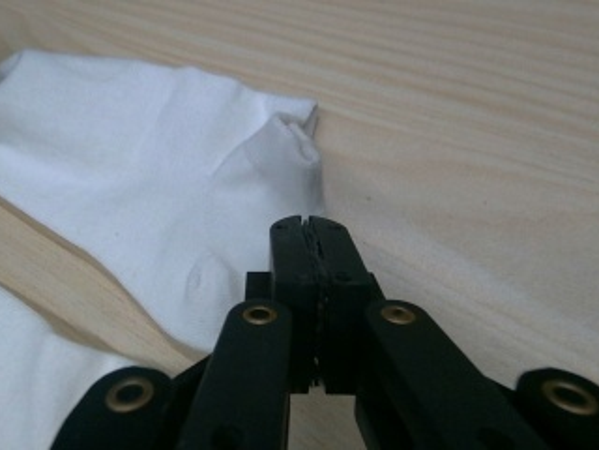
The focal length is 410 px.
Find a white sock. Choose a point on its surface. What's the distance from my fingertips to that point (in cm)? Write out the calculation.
Where the fingertips would meet: pixel (301, 248), depth ≈ 11.2 cm
White sock: pixel (154, 158), depth ≈ 13.6 cm
Forward = object depth - fingertip depth = 13.6 - 11.2 = 2.4 cm
Right of the fingertips ≈ -4.7 cm
Down from the fingertips ≈ -2.9 cm
Straight-line distance = sqrt(forward^2 + right^2 + down^2) = sqrt(2.4^2 + (-4.7)^2 + (-2.9)^2) = 6.0 cm
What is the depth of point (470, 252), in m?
0.12
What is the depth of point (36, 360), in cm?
11.9
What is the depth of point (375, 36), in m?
0.17
